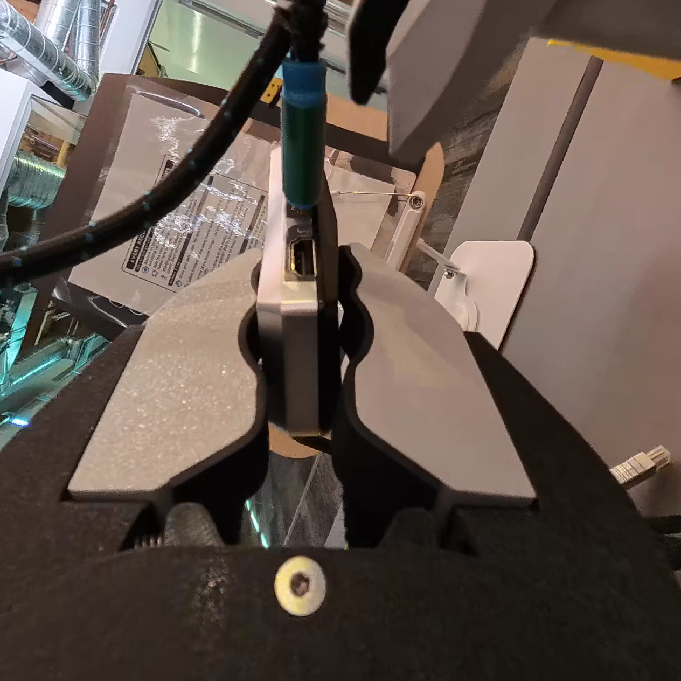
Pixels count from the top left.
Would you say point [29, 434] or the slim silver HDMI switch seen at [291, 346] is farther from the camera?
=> slim silver HDMI switch seen at [291, 346]
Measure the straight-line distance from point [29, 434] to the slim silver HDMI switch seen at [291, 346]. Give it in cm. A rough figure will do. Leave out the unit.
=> 5
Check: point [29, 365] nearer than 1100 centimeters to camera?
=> yes
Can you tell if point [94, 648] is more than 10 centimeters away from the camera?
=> no
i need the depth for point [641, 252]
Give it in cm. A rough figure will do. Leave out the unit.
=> 33
